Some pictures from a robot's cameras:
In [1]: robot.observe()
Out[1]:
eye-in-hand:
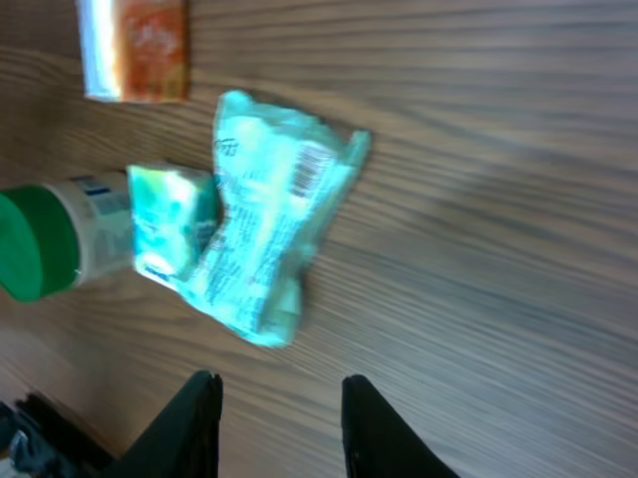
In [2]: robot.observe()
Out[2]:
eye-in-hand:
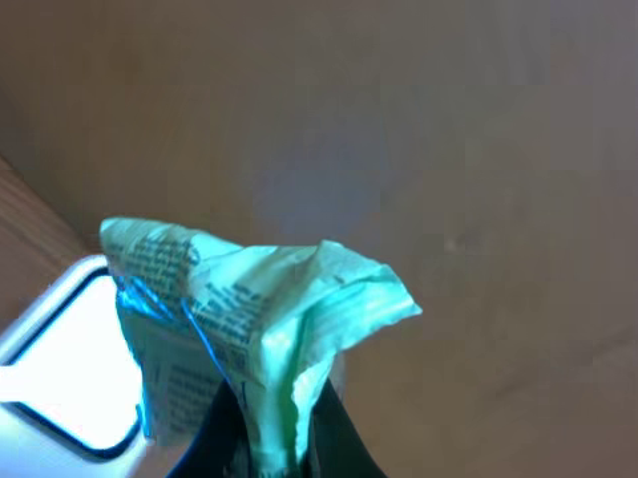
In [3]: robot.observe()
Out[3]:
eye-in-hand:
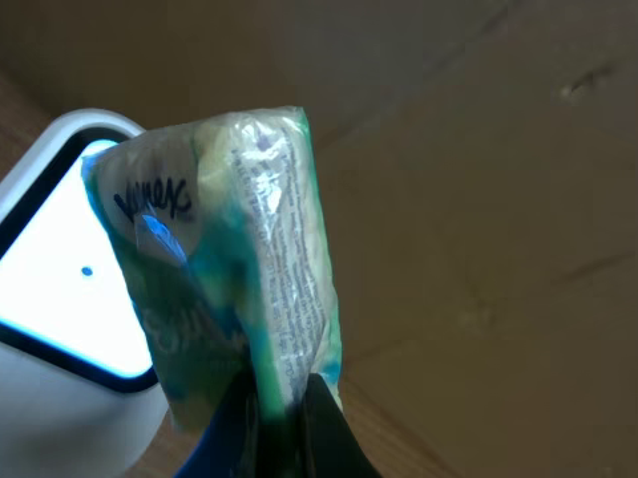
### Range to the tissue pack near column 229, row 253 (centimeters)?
From the lens, the tissue pack near column 229, row 253 is about 7.5 cm away.

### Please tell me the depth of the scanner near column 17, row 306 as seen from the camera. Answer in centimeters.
The distance from the camera to the scanner near column 17, row 306 is 12.6 cm.

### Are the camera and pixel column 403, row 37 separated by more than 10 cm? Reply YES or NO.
YES

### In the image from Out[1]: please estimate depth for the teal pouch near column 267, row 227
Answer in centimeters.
The distance from the camera to the teal pouch near column 267, row 227 is 20.9 cm.

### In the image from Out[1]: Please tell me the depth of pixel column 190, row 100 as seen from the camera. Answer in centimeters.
Pixel column 190, row 100 has a depth from the camera of 25.0 cm.

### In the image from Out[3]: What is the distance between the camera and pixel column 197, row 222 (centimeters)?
From where the picture was taken, pixel column 197, row 222 is about 7.4 cm away.

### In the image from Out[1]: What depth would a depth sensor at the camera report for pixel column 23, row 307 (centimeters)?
Along the camera's viewing axis, pixel column 23, row 307 is 42.3 cm out.

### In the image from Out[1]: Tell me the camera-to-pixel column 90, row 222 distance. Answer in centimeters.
Along the camera's viewing axis, pixel column 90, row 222 is 24.3 cm out.

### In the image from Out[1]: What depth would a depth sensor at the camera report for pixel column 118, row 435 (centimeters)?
The range from the camera to pixel column 118, row 435 is 39.5 cm.

